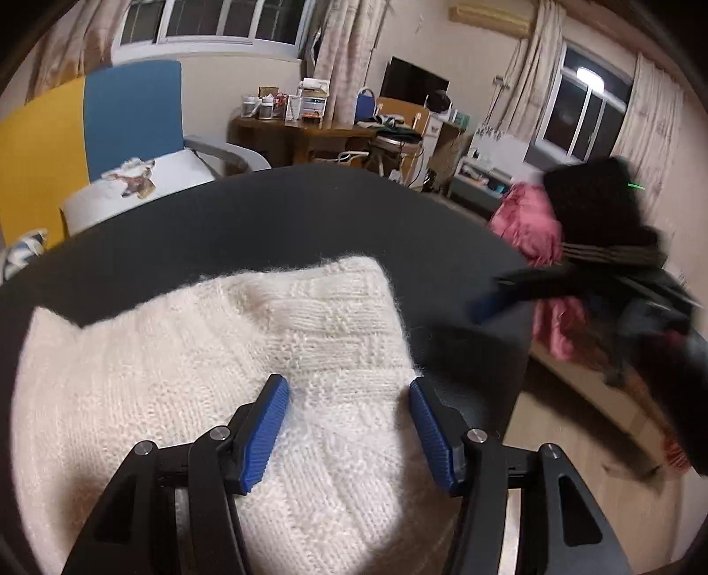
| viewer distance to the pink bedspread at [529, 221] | 73.3 centimetres |
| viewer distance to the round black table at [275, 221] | 35.1 centimetres |
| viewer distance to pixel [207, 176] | 67.1 centimetres |
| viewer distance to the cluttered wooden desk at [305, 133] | 90.9 centimetres |
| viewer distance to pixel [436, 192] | 241.8 centimetres |
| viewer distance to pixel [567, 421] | 80.4 centimetres |
